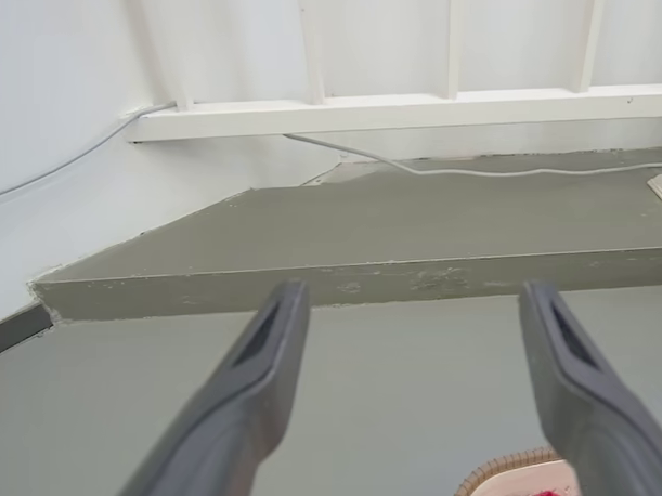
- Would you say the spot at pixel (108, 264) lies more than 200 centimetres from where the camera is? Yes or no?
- no
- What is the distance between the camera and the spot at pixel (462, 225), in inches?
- ~32.1 inches
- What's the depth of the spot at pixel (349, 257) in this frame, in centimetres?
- ~77.4 centimetres
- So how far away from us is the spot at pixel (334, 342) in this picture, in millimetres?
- ~734 millimetres
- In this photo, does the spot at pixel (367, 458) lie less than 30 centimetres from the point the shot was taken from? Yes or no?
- no
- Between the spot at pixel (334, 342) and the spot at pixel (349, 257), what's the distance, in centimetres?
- ~12.7 centimetres
